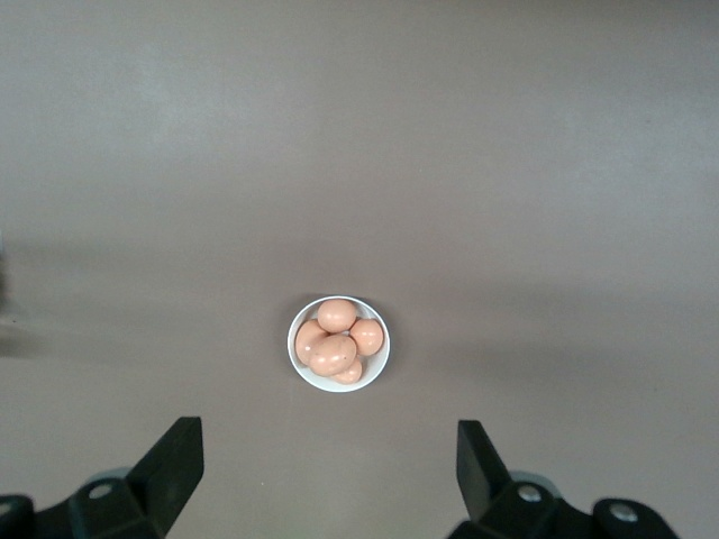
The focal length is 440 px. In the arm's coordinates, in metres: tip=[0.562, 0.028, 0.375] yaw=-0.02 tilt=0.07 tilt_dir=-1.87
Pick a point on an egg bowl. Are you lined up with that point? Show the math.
Egg bowl: at (373, 364)
Going straight down, the gripper lands at: (356, 264)
Error right in the picture ≈ 0.019 m
Error up in the picture ≈ -0.117 m
Picture right, in the arm's axes = (cos(yaw), sin(yaw)) = (cos(-0.02), sin(-0.02)) = (1.000, -0.020)
Picture up, in the arm's axes = (-sin(yaw), cos(yaw)) = (0.020, 1.000)
Move = error right * picture right + error up * picture up = 0.019 * (1.000, -0.020) + (-0.117) * (0.020, 1.000) = (0.017, -0.117) m
Target = tip + move = (0.562, 0.028) + (0.017, -0.117) = (0.579, -0.089) m
Length of the move = sqrt(0.017^2 + (-0.117)^2) = 0.118 m
Lined up (within 0.02 m)? 0.118 >= 0.02, so no
